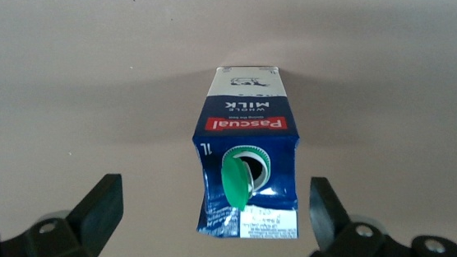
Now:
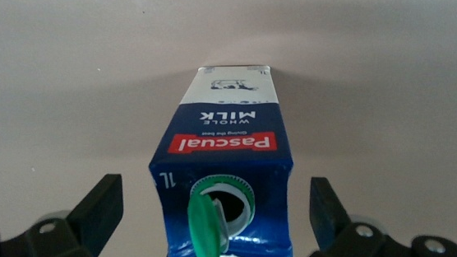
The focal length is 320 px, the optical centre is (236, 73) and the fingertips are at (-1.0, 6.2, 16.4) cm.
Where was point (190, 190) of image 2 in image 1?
[222, 157]
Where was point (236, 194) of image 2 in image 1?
[258, 159]
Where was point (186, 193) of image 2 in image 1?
[220, 159]
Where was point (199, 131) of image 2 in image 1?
[226, 115]
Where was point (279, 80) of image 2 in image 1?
[286, 79]
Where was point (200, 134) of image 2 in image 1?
[227, 118]
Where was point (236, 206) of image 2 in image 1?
[258, 167]
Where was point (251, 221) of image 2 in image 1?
[268, 179]
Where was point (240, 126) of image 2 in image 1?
[258, 112]
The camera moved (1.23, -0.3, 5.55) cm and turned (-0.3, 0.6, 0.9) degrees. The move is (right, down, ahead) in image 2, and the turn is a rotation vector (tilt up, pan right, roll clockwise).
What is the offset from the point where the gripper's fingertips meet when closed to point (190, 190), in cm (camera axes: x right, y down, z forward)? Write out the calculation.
Same point in image 1: (222, 157)
Lens distortion: small
Corrected for the turn = (222, 157) rotated by (0.3, -0.6, -0.9) degrees = (220, 155)
Disparity in y = 155 − 190 = -35 px
Pixels from centre = 155 − 73 = 82 px
Depth = (focal length × move down − pixels from centre × move ahead) ÷ disparity = (320 × (-0.3) − 82 × 5.55) ÷ (-35) = (-96 − 455.1) ÷ (-35) = -551.1 ÷ (-35) = 15.7 cm
Right of the camera = (x − centre x) × depth ÷ focal length = (190 − 236) × 15.7 ÷ 320 = -2.3 cm
Down from the camera = (y − centre y) × depth ÷ focal length = (190 − 73) × 15.7 ÷ 320 = 5.7 cm
From the fingertips = (right, down, depth) − fingertips = (-2.3, 5.7, 15.7) − (-1.0, 6.2, 16.4) = (-1.3, -0.5, -0.7) cm
Between the fingers? yes
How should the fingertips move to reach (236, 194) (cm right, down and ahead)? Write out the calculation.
Same point in image 1: (258, 159)
Lens distortion: small
Corrected for the turn = (258, 159) rotated by (0.3, -0.6, -0.9) degrees = (256, 157)
Disparity in y = 157 − 194 = -37 px
Pixels from centre = 157 − 73 = 84 px
Depth = (focal length × move down − pixels from centre × move ahead) ÷ disparity = (320 × (-0.3) − 84 × 5.55) ÷ (-37) = (-96 − 466.2) ÷ (-37) = -562.2 ÷ (-37) = 15.2 cm
Right of the camera = (x − centre x) × depth ÷ focal length = (236 − 236) × 15.2 ÷ 320 = 0.0 cm
Down from the camera = (y − centre y) × depth ÷ focal length = (194 − 73) × 15.2 ÷ 320 = 5.7 cm
From the fingertips = (right, down, depth) − fingertips = (0.0, 5.7, 15.2) − (-1.0, 6.2, 16.4) = (1.0, -0.5, -1.2) cm
Between the fingers? yes
